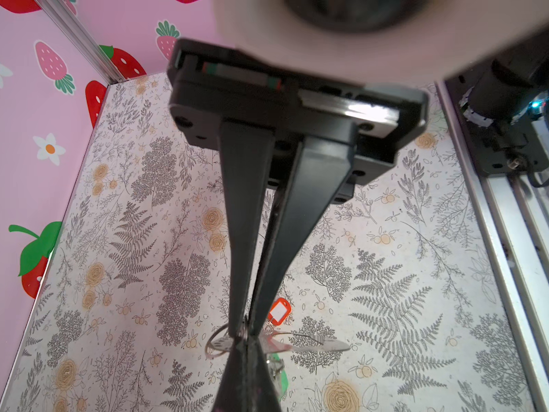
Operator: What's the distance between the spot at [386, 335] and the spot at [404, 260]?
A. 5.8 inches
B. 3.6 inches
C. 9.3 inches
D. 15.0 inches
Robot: B
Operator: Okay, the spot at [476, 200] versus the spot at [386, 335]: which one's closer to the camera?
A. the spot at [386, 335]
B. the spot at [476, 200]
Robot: A
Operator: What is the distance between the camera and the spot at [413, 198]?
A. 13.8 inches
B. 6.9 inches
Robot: A
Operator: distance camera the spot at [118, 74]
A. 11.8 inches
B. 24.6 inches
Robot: B
